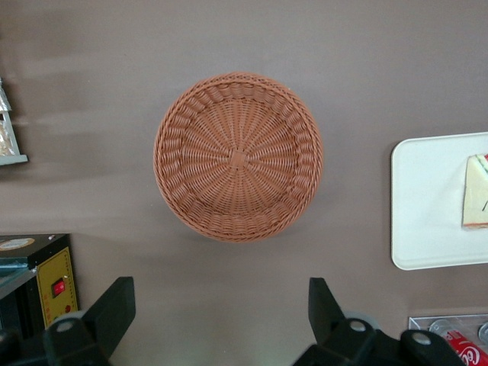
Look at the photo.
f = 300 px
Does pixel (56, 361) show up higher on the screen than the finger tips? no
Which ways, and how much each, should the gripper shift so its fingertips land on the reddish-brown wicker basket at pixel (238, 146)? 0.0in right / 2.4in up / 15.8in forward
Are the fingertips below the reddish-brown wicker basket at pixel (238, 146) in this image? yes
